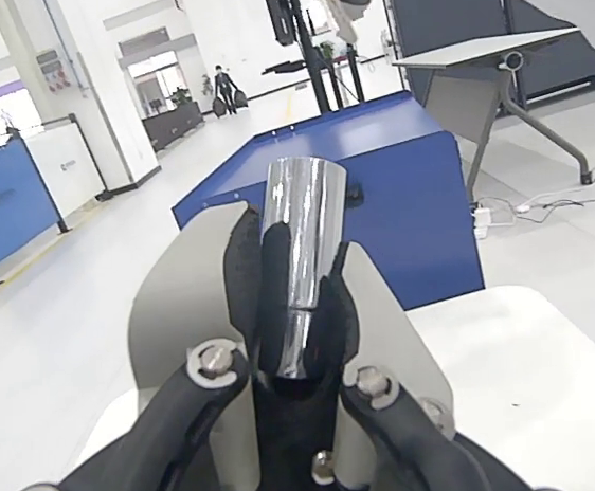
Question: Estimate depth: pixel (364, 192).
Answer: 0.69 meters

Question: distance from camera to pixel (184, 474)?
Answer: 0.08 meters

Question: Depth reading at pixel (36, 353)?
Answer: 2.55 meters

Question: How far is pixel (195, 62) from where the picture was taken?
Answer: 7.27 meters

Question: pixel (404, 406) further than 0.05 meters from cam
Return a boolean.
Answer: True

Question: Given 10 meters, is pixel (205, 127) nearer the camera than that? Return a boolean.
Answer: True

Question: Guess how far pixel (542, 191) is from the lens.
Answer: 2.57 meters

